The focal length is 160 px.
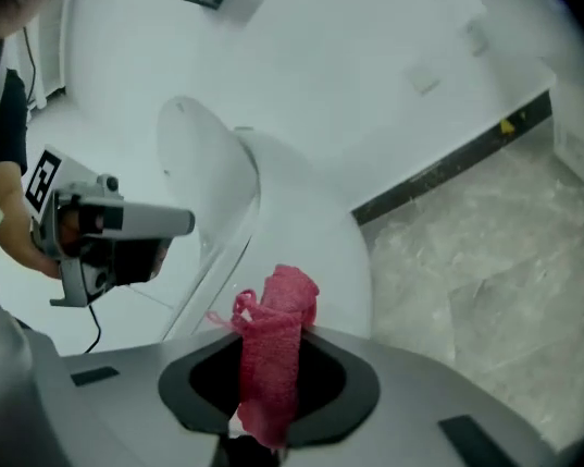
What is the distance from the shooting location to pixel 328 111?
1.630 ft

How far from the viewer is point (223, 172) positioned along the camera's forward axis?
348 mm

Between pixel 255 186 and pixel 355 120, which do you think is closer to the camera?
pixel 255 186

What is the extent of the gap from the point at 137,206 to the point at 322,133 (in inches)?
24.06

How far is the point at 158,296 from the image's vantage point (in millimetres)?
659

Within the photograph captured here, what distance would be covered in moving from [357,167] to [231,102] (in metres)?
0.55

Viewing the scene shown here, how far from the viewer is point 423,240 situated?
45.5 centimetres

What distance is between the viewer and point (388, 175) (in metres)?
0.57

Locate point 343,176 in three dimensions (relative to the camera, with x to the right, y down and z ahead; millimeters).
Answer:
(204, -225, 637)

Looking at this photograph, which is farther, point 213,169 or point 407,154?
point 407,154

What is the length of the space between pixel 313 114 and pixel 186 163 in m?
0.45

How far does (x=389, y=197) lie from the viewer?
0.62 metres

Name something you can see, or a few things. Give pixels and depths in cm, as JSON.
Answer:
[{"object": "pink cloth", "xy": [276, 340], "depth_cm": 8.0}]

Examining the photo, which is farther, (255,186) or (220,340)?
(255,186)

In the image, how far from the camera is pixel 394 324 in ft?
1.18

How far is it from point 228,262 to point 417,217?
25.04 inches

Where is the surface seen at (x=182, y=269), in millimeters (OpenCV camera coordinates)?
(-540, 172, 695)

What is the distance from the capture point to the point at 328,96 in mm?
461
